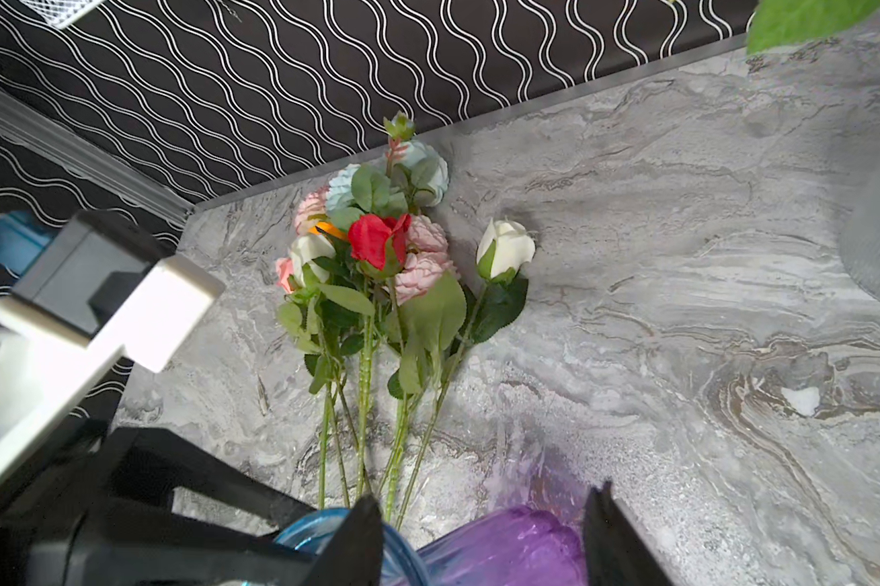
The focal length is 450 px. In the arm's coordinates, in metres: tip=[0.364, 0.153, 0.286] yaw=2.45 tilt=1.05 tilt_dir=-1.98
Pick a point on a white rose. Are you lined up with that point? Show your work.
White rose: pixel (507, 246)
Where the gripper would land, going straight down: (650, 531)
Gap right in the image ≈ -0.078 m
Gap up in the image ≈ 0.209 m
Image right, in the arm's axes = (cos(yaw), sin(yaw)) = (cos(2.45), sin(2.45)) = (-0.770, 0.638)
Image up, in the arm's axes = (-sin(yaw), cos(yaw)) = (-0.638, -0.770)
Move = gap right * image right + gap up * image up = -0.078 * (-0.770, 0.638) + 0.209 * (-0.638, -0.770) = (-0.073, -0.211) m
Target = tip + move = (0.364, 0.153) + (-0.073, -0.211) = (0.291, -0.058) m
Length of the move = sqrt((-0.073)^2 + (-0.211)^2) = 0.223 m
Lined up (within 0.02 m)? 0.223 >= 0.02, so no
